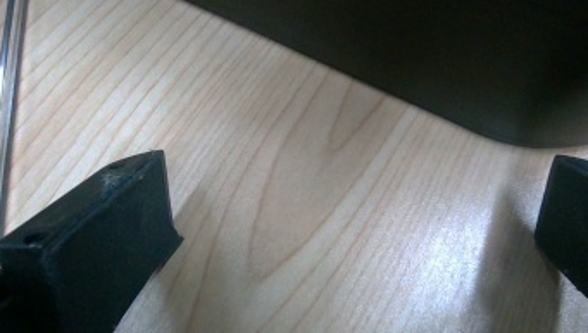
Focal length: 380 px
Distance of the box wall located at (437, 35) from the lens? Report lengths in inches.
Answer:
approx. 3.2 in
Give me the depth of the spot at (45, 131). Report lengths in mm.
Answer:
approx. 111 mm
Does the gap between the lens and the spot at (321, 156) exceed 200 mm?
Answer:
no
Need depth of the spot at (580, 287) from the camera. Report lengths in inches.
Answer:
approx. 2.8 in
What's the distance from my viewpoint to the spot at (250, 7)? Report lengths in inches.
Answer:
approx. 4.3 in
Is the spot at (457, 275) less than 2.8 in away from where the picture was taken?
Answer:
no
